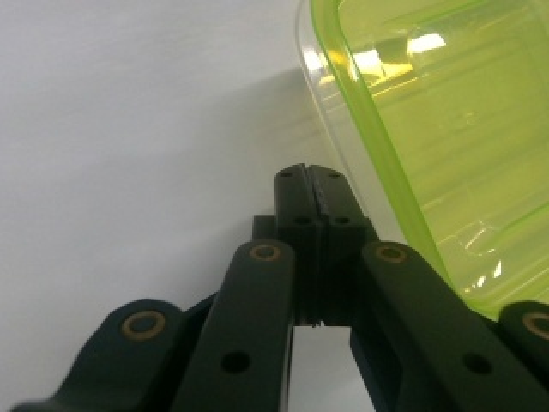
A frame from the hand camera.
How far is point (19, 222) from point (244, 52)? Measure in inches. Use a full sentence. Going straight from point (19, 222) to point (244, 52) covers 3.6 inches.
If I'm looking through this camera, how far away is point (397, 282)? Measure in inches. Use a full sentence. Measured from the camera, point (397, 282) is 2.7 inches away.
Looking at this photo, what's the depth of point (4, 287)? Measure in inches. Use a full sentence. Point (4, 287) has a depth from the camera of 4.3 inches.
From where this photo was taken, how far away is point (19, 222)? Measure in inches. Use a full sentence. The z-distance from the camera to point (19, 222) is 4.4 inches.
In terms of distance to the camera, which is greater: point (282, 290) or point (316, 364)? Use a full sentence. Of point (282, 290) and point (316, 364), the one farther from the camera is point (316, 364).
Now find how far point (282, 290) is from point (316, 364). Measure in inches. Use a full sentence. The distance separating point (316, 364) and point (282, 290) is roughly 2.9 inches.
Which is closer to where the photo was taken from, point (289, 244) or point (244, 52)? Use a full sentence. Of point (289, 244) and point (244, 52), nearest the camera position is point (289, 244).
